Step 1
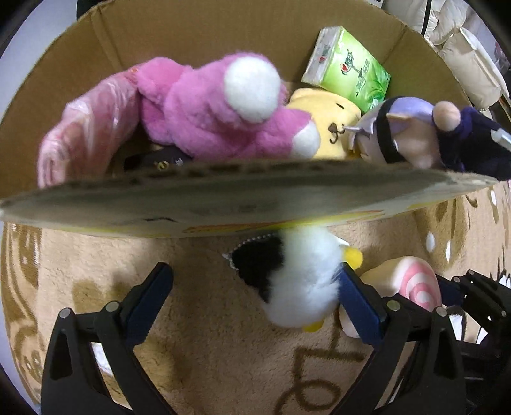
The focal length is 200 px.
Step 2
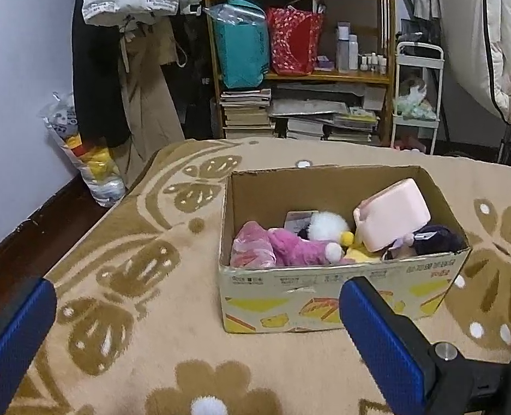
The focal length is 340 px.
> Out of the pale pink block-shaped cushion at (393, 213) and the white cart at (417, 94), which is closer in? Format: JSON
{"estimate": "pale pink block-shaped cushion"}
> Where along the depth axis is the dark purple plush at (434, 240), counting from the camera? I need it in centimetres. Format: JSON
{"estimate_cm": 27.8}
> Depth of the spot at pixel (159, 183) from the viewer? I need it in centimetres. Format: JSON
{"estimate_cm": 62.1}
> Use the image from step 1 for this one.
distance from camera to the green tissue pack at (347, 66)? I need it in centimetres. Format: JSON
{"estimate_cm": 9.9}
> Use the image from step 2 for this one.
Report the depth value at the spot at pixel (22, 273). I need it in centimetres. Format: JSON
{"estimate_cm": 100.6}
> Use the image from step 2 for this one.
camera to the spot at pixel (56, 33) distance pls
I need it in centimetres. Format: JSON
{"estimate_cm": 102.1}
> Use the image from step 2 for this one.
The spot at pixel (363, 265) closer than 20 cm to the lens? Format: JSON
{"estimate": false}
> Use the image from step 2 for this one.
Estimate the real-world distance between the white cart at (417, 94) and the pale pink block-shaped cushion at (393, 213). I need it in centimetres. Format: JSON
{"estimate_cm": 107.4}
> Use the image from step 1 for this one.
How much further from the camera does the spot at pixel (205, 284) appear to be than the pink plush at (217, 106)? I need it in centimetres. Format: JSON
{"estimate_cm": 6.6}
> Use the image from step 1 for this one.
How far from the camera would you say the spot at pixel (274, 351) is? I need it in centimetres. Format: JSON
{"estimate_cm": 10.9}
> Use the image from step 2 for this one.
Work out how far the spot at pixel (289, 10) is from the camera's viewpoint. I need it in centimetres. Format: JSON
{"estimate_cm": 105.8}
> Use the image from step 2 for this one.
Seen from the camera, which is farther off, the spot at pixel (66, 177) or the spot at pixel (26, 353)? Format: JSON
{"estimate": "spot at pixel (66, 177)"}
